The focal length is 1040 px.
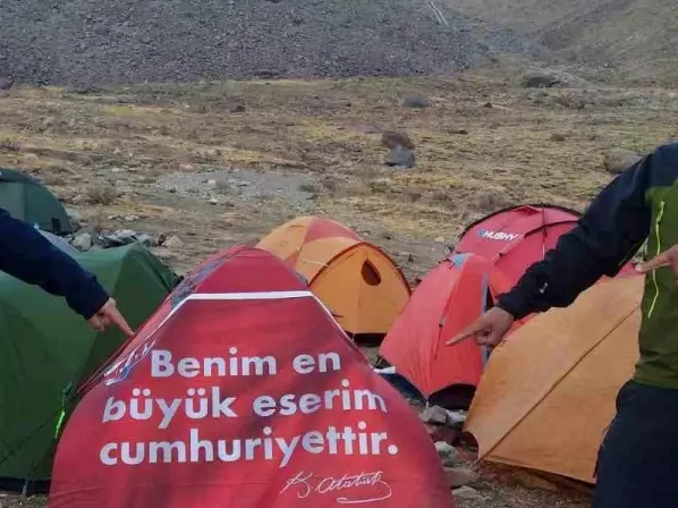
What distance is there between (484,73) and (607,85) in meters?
4.90

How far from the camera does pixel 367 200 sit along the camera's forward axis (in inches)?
726

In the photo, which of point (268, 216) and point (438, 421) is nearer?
point (438, 421)

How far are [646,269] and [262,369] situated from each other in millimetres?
1185

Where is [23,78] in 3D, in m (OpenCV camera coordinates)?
(-10.67, -5.92, 34.63)

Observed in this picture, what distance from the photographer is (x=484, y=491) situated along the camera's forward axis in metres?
5.87

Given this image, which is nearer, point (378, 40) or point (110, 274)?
point (110, 274)

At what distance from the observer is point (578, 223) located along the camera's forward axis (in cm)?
351

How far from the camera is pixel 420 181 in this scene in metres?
20.4

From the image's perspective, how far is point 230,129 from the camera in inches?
1051

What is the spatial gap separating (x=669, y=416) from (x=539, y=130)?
25.2 metres

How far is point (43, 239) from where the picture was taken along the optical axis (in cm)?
348

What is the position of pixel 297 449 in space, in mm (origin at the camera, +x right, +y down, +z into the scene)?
(-118, 548, 2952)

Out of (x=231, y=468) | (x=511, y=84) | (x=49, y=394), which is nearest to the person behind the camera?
(x=231, y=468)

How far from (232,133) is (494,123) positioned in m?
7.92

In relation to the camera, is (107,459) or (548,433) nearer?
(107,459)

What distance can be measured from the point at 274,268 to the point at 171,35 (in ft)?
123

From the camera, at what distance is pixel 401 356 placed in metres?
7.74

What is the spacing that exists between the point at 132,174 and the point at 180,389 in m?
17.1

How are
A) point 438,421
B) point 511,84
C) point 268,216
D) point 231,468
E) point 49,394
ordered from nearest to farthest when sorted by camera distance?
point 231,468 → point 49,394 → point 438,421 → point 268,216 → point 511,84

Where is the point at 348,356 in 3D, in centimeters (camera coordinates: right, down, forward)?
(3, 31, 317)

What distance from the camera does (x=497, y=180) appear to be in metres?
20.7

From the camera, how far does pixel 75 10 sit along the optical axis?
40711mm
